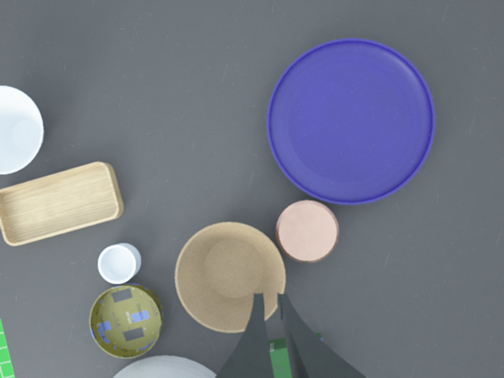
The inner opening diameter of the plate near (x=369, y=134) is 221 mm.
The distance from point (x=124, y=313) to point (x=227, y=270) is 168 mm.
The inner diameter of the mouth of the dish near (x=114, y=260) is 49 mm.
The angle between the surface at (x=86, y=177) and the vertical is 90°.
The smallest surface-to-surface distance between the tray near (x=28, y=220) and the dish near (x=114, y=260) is 37 mm.
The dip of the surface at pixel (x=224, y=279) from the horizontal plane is 0°.
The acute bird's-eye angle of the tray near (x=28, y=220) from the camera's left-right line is 15°.
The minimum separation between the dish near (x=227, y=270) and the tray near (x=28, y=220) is 117 mm.
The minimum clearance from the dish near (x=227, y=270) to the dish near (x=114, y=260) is 71 mm.
